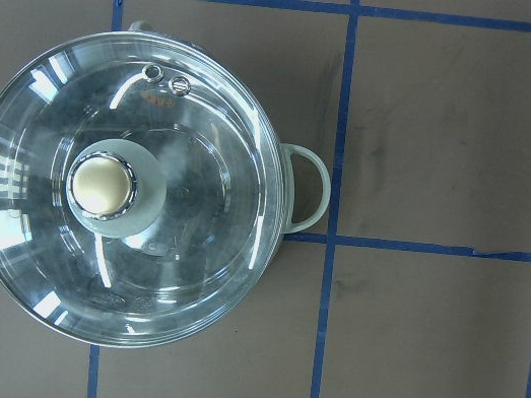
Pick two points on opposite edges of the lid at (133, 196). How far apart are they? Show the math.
Real span ~ 24.0 cm
Edges: (11, 79), (241, 300)
Span in the image = sqrt((241 - 11)**2 + (300 - 79)**2) = 319 px
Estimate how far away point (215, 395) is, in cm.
51.6
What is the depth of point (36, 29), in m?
0.48
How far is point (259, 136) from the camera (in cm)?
36.7
